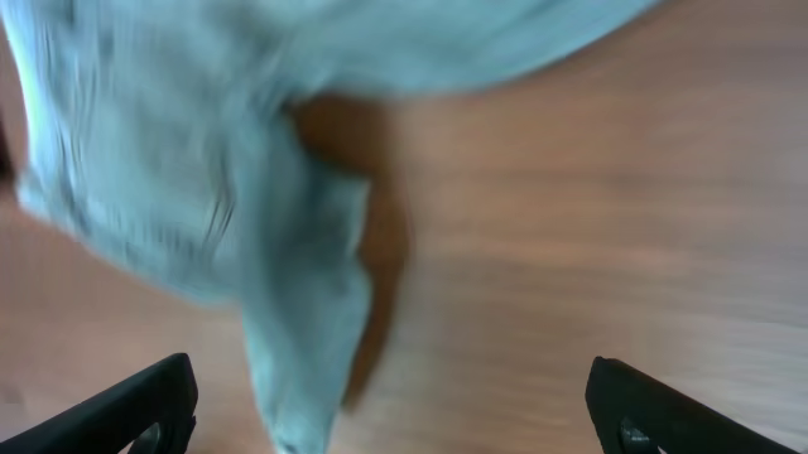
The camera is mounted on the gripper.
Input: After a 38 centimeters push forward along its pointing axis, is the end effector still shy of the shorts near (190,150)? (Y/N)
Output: N
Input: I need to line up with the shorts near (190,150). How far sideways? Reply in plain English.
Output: The left/right displacement of the shorts near (190,150) relative to the tool tip is 15.5 centimeters left.
